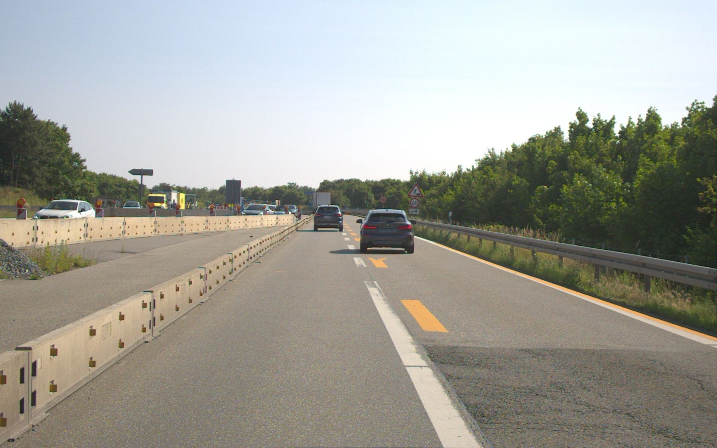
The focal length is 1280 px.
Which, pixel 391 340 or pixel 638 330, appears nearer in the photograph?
pixel 391 340

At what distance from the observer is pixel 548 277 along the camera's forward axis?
27953 mm

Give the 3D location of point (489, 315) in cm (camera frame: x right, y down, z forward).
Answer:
(190, 136, 1833)

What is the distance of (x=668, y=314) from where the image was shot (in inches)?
756

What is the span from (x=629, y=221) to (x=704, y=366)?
92.4 feet

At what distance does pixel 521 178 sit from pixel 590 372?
192 ft

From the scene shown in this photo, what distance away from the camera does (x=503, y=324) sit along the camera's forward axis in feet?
55.4

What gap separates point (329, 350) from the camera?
13326mm

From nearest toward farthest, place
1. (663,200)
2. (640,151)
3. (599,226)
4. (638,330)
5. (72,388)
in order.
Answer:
(72,388) → (638,330) → (663,200) → (599,226) → (640,151)

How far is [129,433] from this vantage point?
8.35 meters

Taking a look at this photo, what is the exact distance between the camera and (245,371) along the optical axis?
11666 mm

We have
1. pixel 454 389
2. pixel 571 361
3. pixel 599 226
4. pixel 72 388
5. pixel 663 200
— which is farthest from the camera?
pixel 599 226

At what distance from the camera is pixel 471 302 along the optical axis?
20.6 meters

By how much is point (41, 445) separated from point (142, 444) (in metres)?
0.63

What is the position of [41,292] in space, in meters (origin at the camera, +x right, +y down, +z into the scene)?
(-5.20, 1.20, 21.18)

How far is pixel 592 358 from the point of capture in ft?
43.7

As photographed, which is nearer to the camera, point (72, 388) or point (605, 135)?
point (72, 388)

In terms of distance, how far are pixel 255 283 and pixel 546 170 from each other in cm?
4224

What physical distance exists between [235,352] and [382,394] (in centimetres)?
315

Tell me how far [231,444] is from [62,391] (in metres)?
1.74

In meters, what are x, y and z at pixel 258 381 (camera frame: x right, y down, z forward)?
(-0.83, 1.37, 10.90)

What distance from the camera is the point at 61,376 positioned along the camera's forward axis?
30.4 ft

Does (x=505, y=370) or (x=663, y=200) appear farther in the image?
(x=663, y=200)
